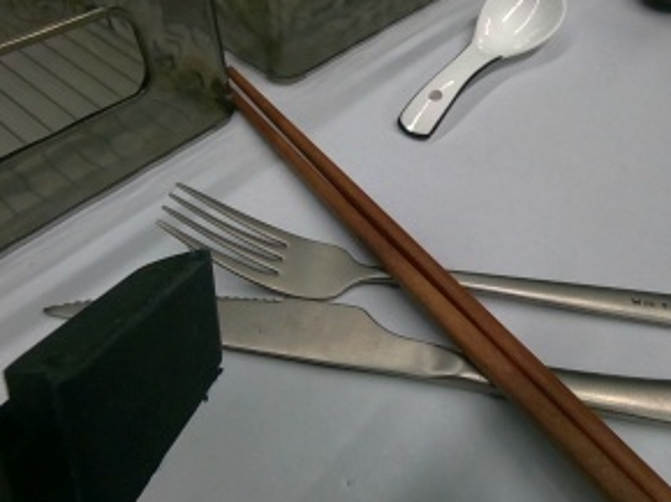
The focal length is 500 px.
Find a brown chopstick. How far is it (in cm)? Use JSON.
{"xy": [635, 489], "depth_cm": 12.8}
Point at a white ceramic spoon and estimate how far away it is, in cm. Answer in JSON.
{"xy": [524, 10], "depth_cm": 27.2}
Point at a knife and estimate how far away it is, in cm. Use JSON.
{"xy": [308, 331], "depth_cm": 15.6}
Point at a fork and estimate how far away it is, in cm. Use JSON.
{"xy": [308, 269], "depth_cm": 17.1}
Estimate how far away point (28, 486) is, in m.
0.055
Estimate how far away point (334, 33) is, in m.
0.239
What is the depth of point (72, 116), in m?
0.160
